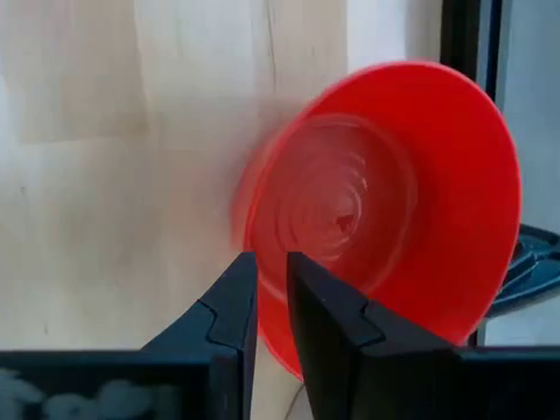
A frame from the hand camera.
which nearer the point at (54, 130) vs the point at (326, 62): the point at (54, 130)
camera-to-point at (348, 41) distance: 16.6 cm
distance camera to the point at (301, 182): 16.0 cm
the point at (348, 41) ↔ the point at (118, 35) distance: 9.5 cm
